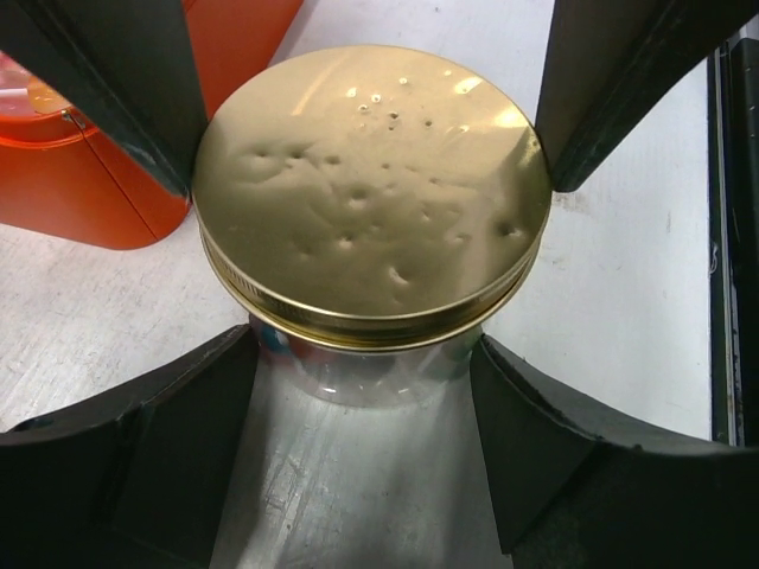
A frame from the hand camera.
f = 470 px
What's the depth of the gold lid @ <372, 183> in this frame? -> I'd say 10.1 centimetres.
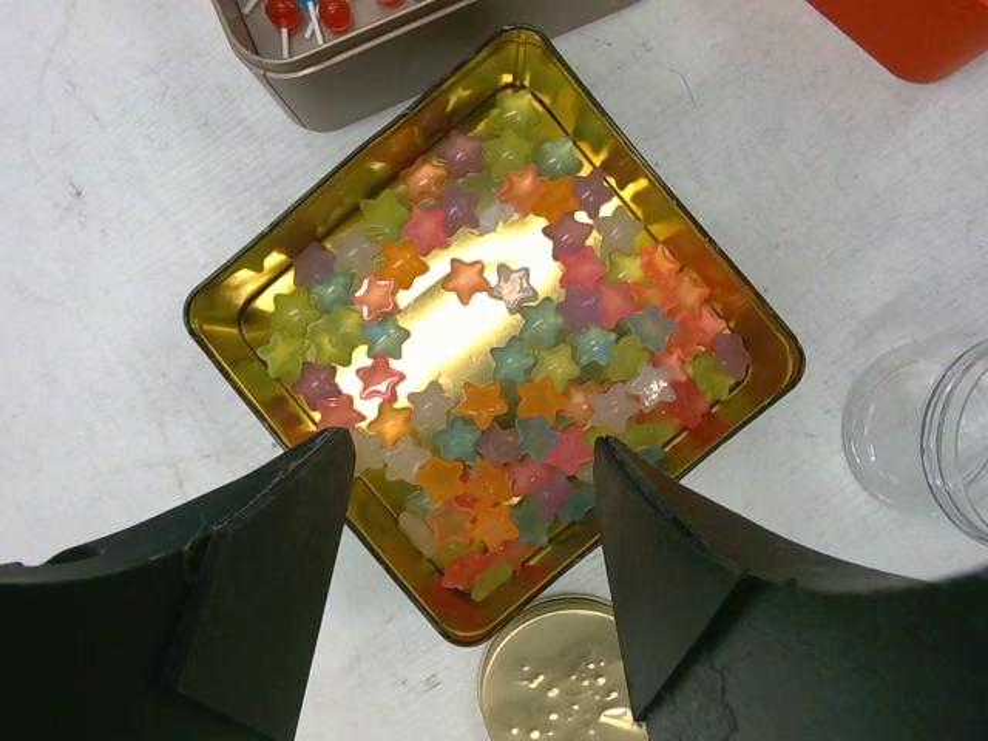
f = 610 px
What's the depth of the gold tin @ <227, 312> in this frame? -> I'd say 24.8 centimetres.
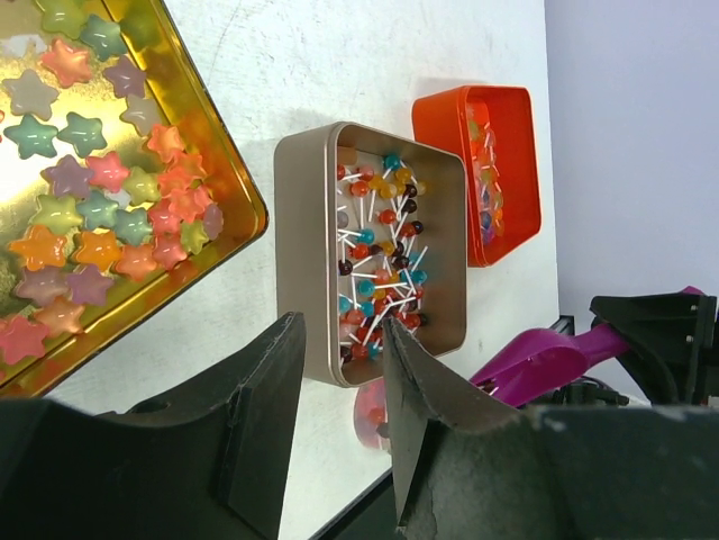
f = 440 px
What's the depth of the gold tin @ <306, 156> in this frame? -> I'd say 29.7 centimetres.
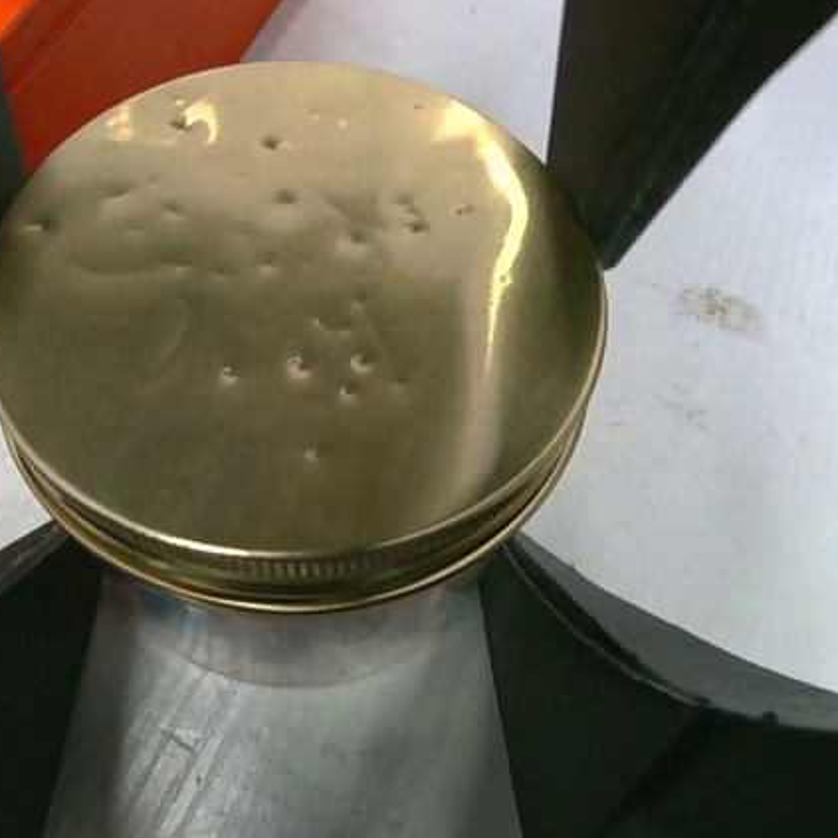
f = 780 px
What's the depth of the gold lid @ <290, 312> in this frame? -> I'd say 9.6 centimetres.
